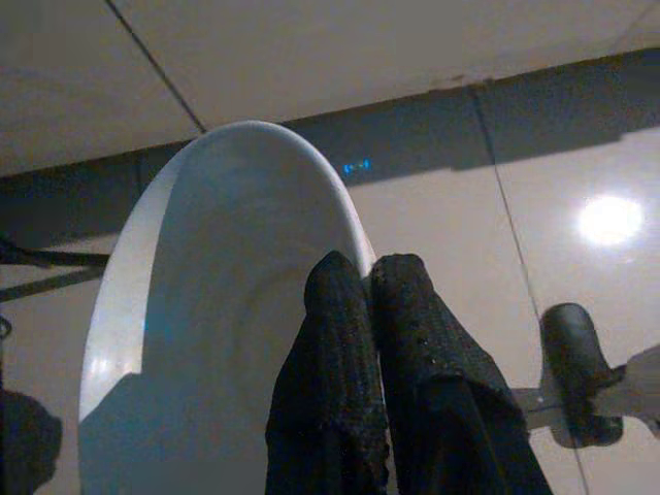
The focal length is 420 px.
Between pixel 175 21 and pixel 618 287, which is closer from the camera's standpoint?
pixel 175 21

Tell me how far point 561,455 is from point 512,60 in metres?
0.565

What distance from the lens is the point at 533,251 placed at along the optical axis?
0.633 meters

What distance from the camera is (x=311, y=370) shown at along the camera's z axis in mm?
65

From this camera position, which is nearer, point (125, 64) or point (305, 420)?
point (305, 420)

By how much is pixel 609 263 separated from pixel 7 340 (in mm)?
933

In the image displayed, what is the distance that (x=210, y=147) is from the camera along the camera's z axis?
162 mm

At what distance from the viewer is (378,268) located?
0.086m

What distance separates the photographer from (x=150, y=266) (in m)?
0.191

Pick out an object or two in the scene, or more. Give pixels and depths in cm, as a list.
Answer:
- white bowl [216,268]: 19.2 cm

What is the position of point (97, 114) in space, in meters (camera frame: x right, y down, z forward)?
(-0.321, -0.182, 0.561)

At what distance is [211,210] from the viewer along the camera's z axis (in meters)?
0.183

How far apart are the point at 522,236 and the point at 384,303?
0.626 m

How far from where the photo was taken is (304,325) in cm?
7.4

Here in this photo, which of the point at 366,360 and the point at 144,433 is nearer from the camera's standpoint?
the point at 366,360

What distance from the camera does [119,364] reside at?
0.181 m

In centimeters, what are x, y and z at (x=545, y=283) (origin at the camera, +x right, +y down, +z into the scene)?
(31.6, 5.1, 62.2)

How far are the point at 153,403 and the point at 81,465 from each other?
1.27 inches
